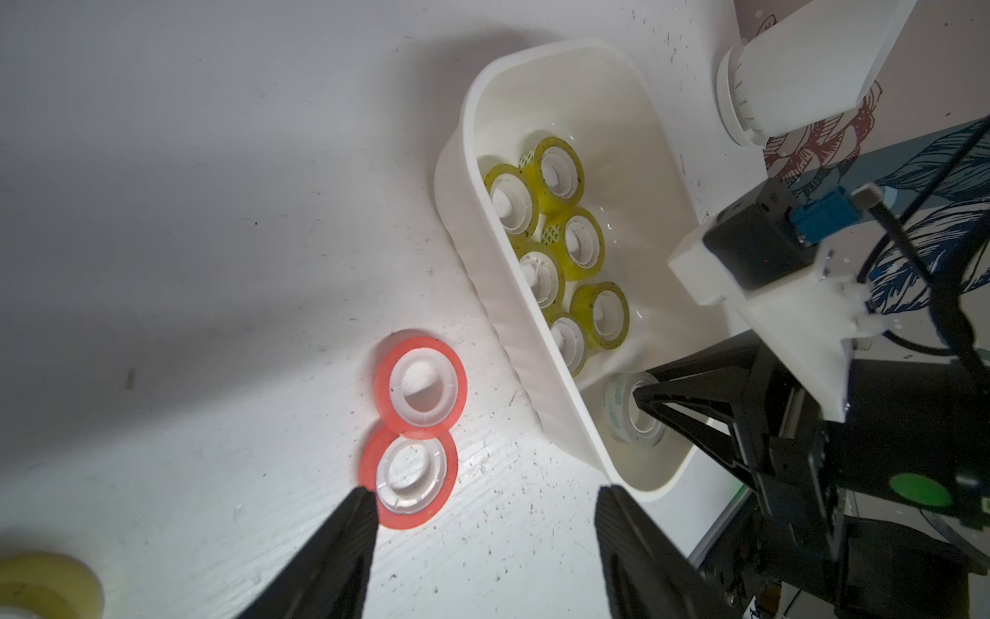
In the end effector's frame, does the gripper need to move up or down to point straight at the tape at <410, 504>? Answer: down
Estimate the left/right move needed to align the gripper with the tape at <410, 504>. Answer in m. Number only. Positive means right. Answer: -0.043
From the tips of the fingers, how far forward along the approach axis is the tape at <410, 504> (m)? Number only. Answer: 0.059
